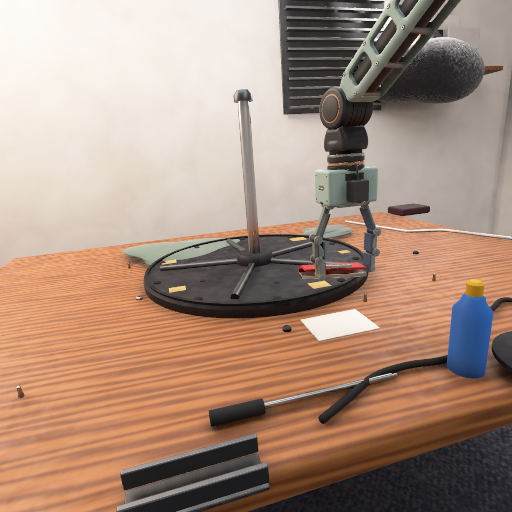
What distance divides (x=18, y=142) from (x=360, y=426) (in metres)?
2.289

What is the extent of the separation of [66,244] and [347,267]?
2.038 meters

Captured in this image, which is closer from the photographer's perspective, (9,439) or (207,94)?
(9,439)

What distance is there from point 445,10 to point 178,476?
661mm

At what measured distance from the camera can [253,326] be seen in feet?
2.549

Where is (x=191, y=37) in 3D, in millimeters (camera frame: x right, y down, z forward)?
(-386, -1307, 2069)

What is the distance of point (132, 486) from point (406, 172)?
2810 millimetres

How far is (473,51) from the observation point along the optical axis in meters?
2.171

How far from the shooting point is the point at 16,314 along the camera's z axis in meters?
0.936

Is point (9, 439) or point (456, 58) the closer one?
point (9, 439)

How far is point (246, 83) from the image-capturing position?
221.9 cm

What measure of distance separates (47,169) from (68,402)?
74.49 inches

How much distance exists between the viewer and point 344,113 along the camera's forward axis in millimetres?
548

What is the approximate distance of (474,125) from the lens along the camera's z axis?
9.057ft

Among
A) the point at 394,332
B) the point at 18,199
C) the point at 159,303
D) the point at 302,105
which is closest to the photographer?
the point at 394,332

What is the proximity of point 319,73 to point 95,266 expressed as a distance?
6.274ft

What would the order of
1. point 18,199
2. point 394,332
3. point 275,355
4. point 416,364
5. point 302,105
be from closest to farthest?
point 416,364, point 275,355, point 394,332, point 18,199, point 302,105

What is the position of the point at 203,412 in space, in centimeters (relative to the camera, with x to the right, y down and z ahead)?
(-8.0, 23.8, 52.6)

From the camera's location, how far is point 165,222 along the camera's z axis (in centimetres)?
230.3

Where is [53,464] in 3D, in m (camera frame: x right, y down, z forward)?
(-0.265, 0.273, 0.453)

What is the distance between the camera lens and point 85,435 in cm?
49.8

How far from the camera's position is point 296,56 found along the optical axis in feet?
7.381
